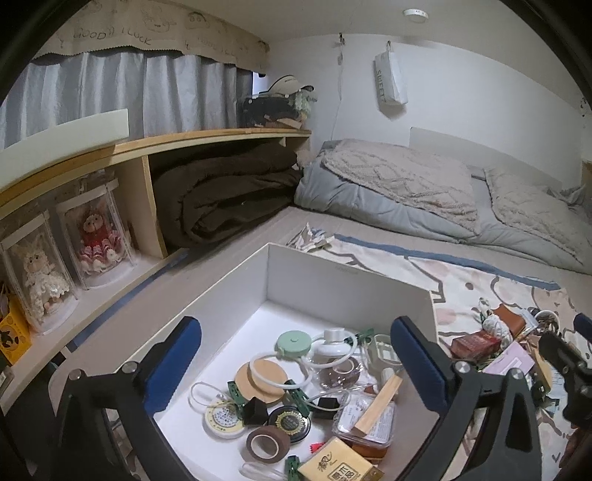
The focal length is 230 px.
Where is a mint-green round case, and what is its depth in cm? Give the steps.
Position in the image: (295, 342)
Endpoints: (276, 344), (311, 344)
Size in pixels = 311 - 276 = 35 px
Real size ~ 4.9 cm
Depth = focal length * real size / size in pixels = 230 * 4.9 / 35 = 32.2 cm
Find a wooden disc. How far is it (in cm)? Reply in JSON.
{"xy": [262, 377], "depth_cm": 23.9}
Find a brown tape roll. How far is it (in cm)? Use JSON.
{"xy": [267, 443], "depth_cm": 16.6}
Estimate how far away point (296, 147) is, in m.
1.18
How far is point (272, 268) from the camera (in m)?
0.37
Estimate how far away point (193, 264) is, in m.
0.52
